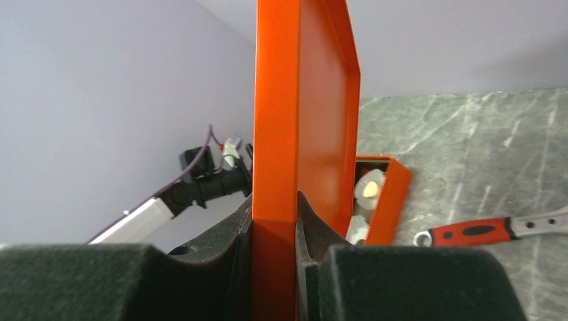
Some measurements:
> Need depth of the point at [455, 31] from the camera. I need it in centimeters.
40.5 cm
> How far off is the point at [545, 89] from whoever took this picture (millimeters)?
415 mm
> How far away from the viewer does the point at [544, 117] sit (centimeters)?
40.0 cm
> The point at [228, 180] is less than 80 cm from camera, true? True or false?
True
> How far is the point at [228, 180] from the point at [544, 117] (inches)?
22.1 in
